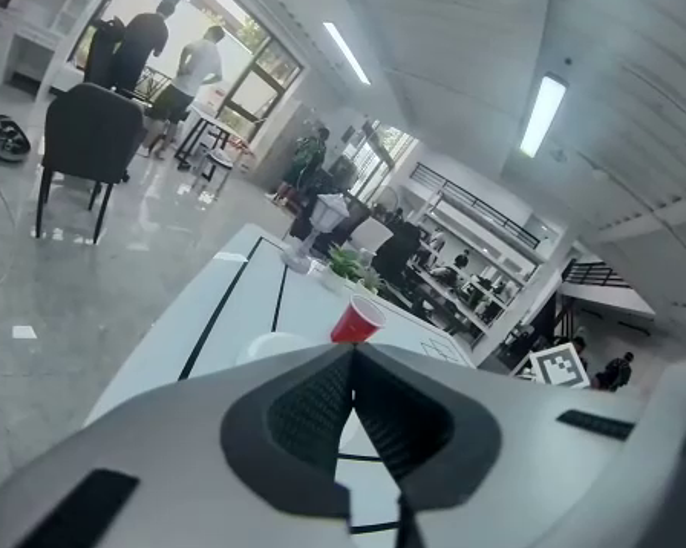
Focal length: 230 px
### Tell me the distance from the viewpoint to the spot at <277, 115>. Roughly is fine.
That's 370 cm.

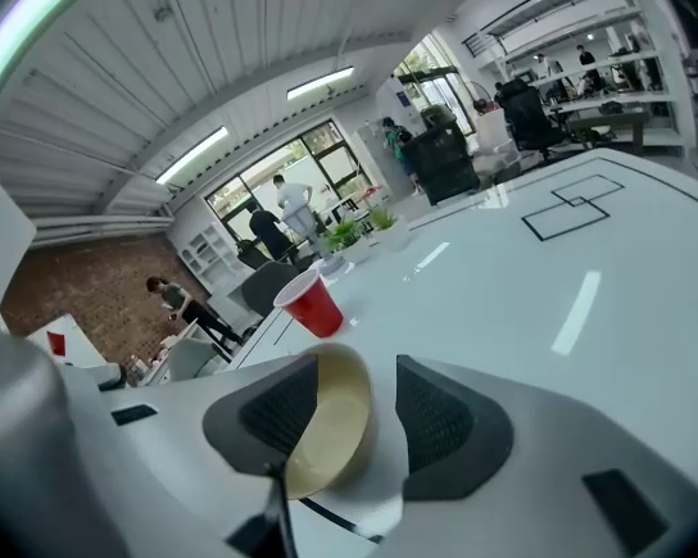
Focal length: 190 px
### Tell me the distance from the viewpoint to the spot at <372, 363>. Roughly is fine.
That's 19 cm.

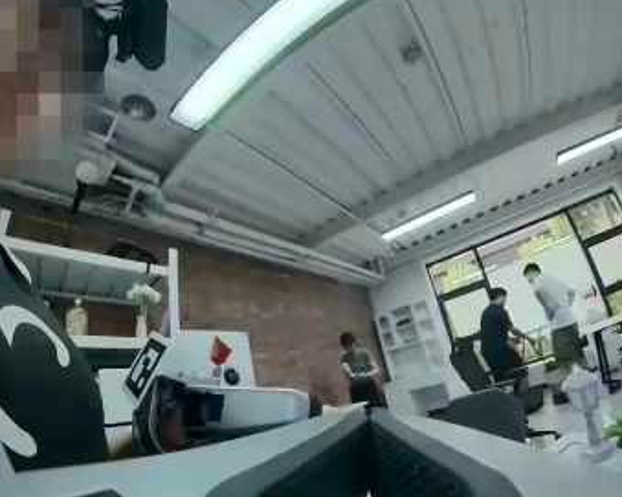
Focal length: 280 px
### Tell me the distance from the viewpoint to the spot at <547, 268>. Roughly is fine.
That's 333 cm.

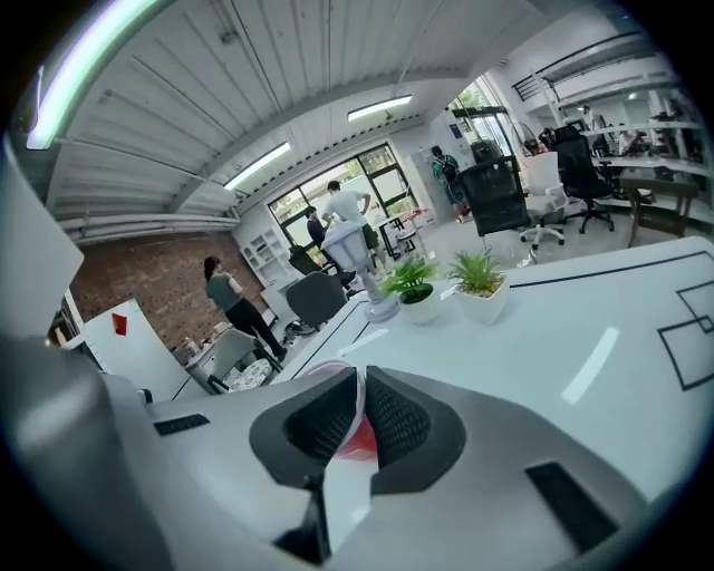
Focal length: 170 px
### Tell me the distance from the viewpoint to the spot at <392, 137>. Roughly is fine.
That's 343 cm.

